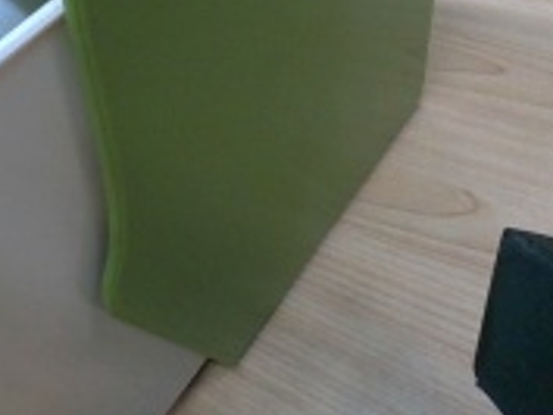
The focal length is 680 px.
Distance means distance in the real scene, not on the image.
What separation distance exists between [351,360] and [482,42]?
0.458 feet

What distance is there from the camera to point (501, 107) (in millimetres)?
241

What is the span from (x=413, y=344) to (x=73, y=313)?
0.106 m

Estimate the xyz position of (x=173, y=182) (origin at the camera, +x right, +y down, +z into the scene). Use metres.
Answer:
(-0.018, -0.004, 0.118)

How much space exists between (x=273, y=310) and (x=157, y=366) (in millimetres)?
44

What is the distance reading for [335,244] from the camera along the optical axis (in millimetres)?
206

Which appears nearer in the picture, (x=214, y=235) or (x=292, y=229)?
(x=214, y=235)

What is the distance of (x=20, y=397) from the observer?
0.097 m

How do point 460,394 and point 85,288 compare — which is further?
point 460,394

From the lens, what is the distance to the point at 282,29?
0.446 ft

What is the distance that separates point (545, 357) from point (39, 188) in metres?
0.066

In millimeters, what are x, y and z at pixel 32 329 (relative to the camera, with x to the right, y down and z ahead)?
(-35, 18, 92)

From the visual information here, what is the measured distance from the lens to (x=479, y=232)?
206 millimetres

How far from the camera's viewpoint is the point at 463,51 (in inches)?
10.28

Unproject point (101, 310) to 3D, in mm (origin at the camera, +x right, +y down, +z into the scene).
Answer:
(-30, 18, 113)

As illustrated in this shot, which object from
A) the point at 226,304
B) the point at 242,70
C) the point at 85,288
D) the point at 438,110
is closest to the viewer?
the point at 85,288

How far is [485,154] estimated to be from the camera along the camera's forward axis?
22.7 cm

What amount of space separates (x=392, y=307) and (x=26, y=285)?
12.2 centimetres

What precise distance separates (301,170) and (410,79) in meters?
0.070

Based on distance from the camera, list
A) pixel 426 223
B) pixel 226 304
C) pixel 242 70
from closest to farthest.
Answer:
1. pixel 242 70
2. pixel 226 304
3. pixel 426 223

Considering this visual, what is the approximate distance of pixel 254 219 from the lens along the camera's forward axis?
15.5cm

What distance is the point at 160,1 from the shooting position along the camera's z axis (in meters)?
0.098

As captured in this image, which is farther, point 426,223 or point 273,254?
point 426,223
